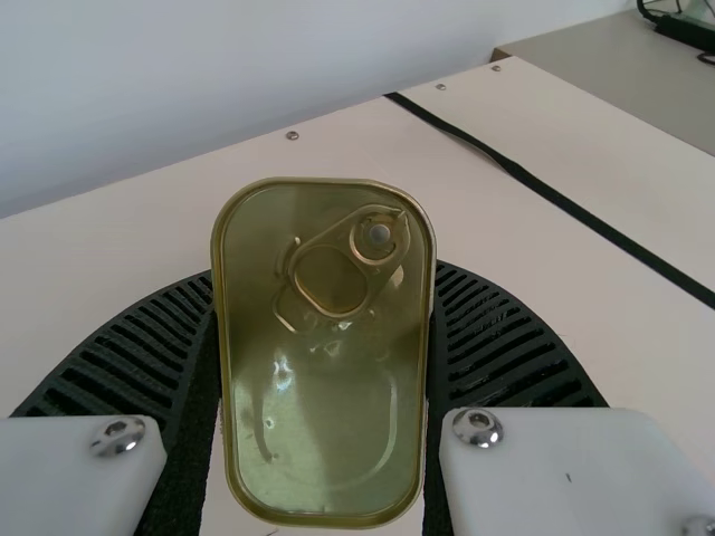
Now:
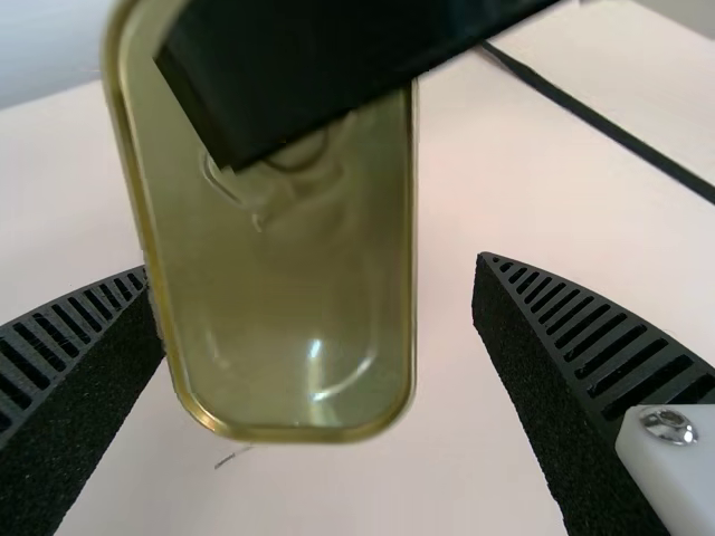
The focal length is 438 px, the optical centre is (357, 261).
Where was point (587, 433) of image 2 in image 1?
on the gripper
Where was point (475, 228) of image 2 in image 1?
hidden
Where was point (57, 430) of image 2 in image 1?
on the gripper
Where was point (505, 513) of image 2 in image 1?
out of view
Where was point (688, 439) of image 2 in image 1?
on the gripper
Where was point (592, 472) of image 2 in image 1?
on the gripper
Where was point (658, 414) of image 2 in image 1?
on the gripper
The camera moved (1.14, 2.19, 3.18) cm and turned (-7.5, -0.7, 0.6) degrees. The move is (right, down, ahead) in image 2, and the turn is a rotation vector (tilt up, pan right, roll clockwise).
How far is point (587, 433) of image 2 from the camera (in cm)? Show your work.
In image 1: it moves with the camera, so can't triangulate
Estimated depth ≈ 6.9 cm
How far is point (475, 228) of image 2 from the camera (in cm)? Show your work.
In image 1: hidden, so can't triangulate
Estimated depth ≈ 31.3 cm
